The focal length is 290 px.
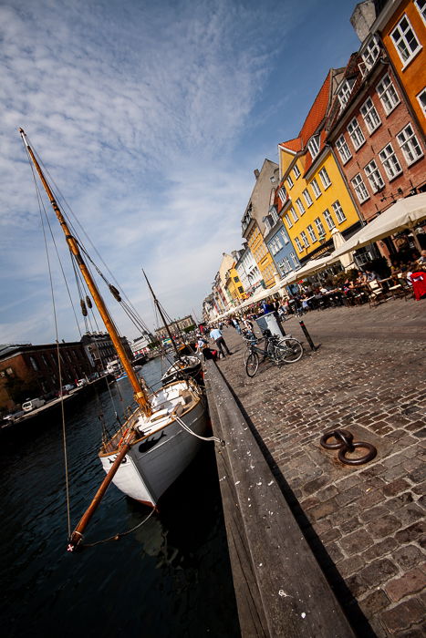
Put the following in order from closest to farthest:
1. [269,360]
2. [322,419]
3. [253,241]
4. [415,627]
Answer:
[415,627] < [322,419] < [269,360] < [253,241]

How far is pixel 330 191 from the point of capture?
22.5 metres

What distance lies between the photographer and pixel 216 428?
309 inches

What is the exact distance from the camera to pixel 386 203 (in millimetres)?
17141

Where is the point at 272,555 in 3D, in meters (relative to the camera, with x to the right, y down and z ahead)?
(0.55, 2.21, 2.72)

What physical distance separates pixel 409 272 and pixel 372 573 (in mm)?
11652

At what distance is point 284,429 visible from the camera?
18.0ft

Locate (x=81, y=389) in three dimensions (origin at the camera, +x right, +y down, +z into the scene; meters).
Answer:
(-21.57, 11.61, 47.81)

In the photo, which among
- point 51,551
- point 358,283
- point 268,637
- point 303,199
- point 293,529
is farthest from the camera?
point 303,199

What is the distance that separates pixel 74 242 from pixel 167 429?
23.3 ft

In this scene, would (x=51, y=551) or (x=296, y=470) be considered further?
(x=51, y=551)

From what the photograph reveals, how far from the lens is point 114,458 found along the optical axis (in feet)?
23.7

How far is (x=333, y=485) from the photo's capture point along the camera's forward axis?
138 inches

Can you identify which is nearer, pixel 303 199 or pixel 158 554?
pixel 158 554

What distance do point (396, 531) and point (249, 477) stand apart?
1.91 meters

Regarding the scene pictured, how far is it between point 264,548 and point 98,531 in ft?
23.8

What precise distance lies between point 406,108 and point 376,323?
11541 millimetres

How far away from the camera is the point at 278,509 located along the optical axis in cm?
325

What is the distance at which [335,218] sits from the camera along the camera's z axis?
23.0 m

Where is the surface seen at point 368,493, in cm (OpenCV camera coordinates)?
(169, 190, 316)

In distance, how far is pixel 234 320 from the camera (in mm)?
43125

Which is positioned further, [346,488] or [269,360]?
[269,360]

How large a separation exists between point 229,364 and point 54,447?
14810 millimetres
